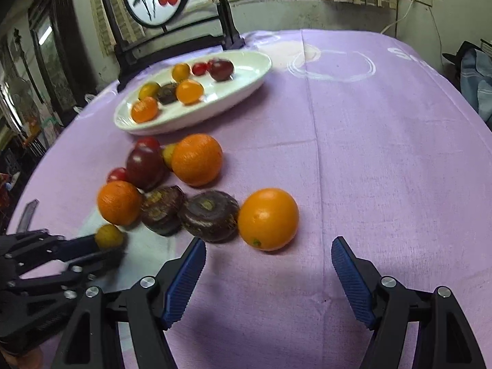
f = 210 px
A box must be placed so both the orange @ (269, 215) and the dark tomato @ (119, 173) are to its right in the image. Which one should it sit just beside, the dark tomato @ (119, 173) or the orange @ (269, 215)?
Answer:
the dark tomato
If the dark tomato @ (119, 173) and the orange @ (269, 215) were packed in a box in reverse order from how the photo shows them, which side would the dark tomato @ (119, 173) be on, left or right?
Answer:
right
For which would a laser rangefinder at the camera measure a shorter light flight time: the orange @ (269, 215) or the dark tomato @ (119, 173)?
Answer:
the orange
